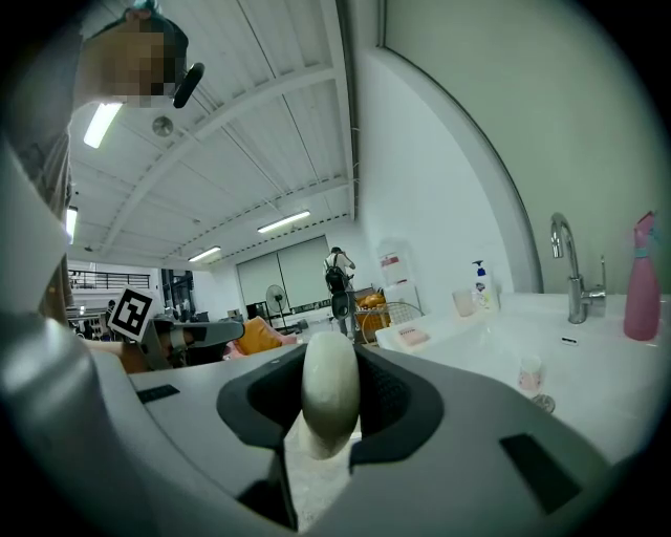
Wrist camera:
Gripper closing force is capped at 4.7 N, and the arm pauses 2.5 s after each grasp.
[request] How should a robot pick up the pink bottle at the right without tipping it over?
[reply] Grip the body gently, keep it upright
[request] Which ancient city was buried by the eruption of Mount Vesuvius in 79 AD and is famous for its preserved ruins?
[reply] Pompeii
[request] Along the viewing direction, how far away is the cup at (461, 302)?
[reply] 0.5 m
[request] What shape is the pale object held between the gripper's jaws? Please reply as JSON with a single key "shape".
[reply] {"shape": "elongated oval"}
[request] Say how far the point at (478, 282) is from the point at (410, 336).
[reply] 0.3 m
[request] Please tell me whether the point at (410, 336) or the point at (329, 191) is farther from the camera.
[reply] The point at (329, 191)
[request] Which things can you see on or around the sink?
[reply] Faucet, pink bottle, pump bottle, cups
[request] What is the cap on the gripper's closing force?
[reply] The gripper's closing force is capped at 4.7 N.
[request] hey which is further back, the point at (230, 275) or the point at (478, 282)
[reply] The point at (230, 275)
